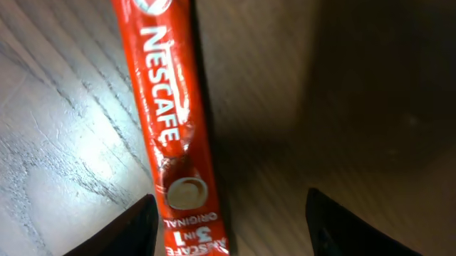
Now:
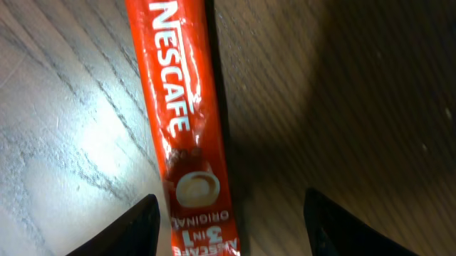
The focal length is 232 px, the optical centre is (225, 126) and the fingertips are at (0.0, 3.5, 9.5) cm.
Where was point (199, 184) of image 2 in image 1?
[189, 188]
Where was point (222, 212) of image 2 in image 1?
[210, 214]
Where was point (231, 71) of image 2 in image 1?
[216, 85]
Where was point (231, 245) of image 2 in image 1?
[220, 244]
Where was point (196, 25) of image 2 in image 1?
[183, 45]
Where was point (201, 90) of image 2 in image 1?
[189, 104]
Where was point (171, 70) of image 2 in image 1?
[161, 87]
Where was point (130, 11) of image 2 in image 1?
[124, 35]
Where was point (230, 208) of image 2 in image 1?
[218, 210]
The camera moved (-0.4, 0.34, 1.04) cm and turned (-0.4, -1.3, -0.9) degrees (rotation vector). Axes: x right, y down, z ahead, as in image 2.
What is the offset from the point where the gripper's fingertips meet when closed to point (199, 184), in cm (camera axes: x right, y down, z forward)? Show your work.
Match in image 1: (189, 188)
Lens distortion: small
Corrected for the turn = (189, 188) rotated by (0.4, 1.3, 0.9) degrees = (193, 186)
Parallax in x = 193 - 199 = -6 px, too small to triangulate
Depth by eye ≈ 9.3 cm
Right of the camera = (x - centre x) * depth / focal length = (199 - 225) * 9.3 / 232 = -1.0 cm
Down from the camera = (y - centre y) * depth / focal length = (184 - 126) * 9.3 / 232 = 2.3 cm
From the fingertips = (right, down, depth) - fingertips = (-1.0, 2.3, 9.3) - (0.0, 3.5, 9.5) = (-1.0, -1.2, -0.2) cm
Would the fingertips close on that exact spot? maybe
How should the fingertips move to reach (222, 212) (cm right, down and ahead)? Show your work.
Match in image 1: (210, 214)
Lens distortion: small
Corrected for the turn = (210, 214) rotated by (0.4, 1.3, 0.9) degrees = (214, 212)
Parallax in x = 214 - 222 = -8 px, too small to triangulate
Depth by eye ≈ 9.7 cm
Right of the camera = (x - centre x) * depth / focal length = (222 - 225) * 9.7 / 232 = -0.1 cm
Down from the camera = (y - centre y) * depth / focal length = (212 - 126) * 9.7 / 232 = 3.6 cm
From the fingertips = (right, down, depth) - fingertips = (-0.1, 3.6, 9.7) - (0.0, 3.5, 9.5) = (-0.1, 0.1, 0.2) cm
Would the fingertips close on that exact spot? yes
